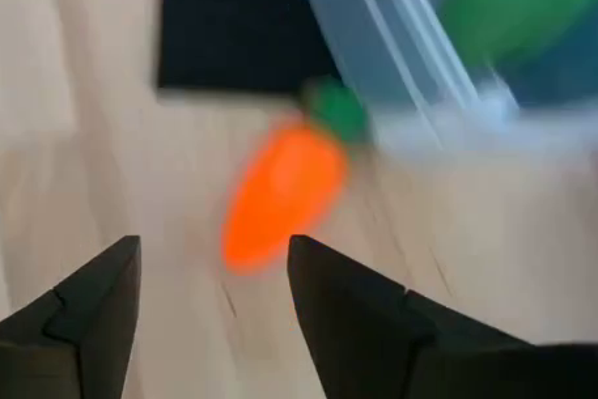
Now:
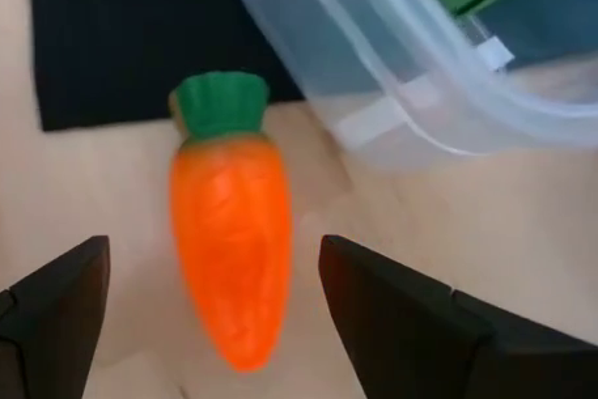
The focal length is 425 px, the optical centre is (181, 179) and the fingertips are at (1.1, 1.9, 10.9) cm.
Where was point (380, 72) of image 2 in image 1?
[413, 90]
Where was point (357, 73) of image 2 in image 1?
[399, 89]
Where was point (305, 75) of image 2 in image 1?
[357, 86]
